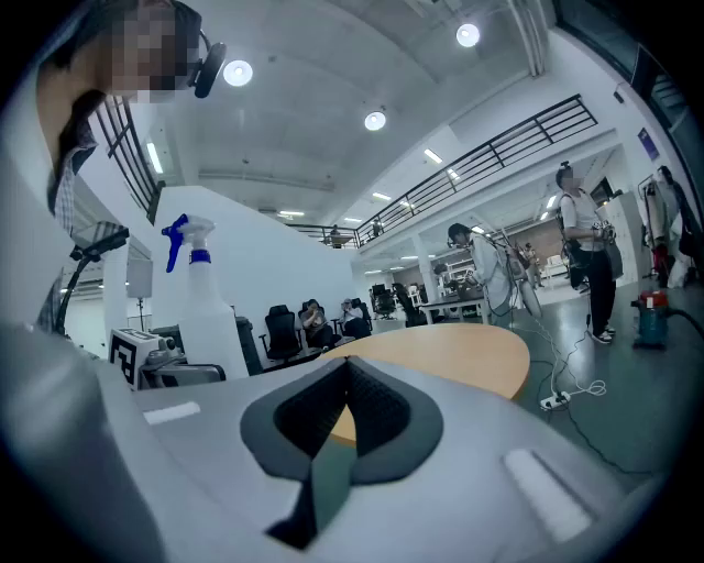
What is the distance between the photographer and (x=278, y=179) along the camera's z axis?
4723 millimetres

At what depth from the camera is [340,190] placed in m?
5.877

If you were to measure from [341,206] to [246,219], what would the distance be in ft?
14.367

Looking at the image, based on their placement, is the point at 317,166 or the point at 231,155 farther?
the point at 317,166

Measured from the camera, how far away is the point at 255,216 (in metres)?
2.555

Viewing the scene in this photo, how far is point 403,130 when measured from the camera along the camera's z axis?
3.459 meters

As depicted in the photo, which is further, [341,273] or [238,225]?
[341,273]

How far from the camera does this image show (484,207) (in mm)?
2858

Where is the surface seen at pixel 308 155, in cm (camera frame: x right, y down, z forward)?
(-128.8, -361.6, 415.8)

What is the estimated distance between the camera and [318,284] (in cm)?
315.6

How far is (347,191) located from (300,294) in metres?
4.533

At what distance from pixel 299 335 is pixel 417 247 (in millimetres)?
3277

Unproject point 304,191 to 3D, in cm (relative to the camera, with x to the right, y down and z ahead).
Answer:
(-175.2, -314.9, 552.3)

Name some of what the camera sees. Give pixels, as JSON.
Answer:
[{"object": "bottle", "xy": [204, 313]}, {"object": "person", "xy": [589, 265]}]

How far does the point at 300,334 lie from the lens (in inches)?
100.34

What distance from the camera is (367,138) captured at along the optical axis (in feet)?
12.680

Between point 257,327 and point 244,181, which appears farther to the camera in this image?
point 244,181

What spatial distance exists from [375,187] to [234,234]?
527.6cm
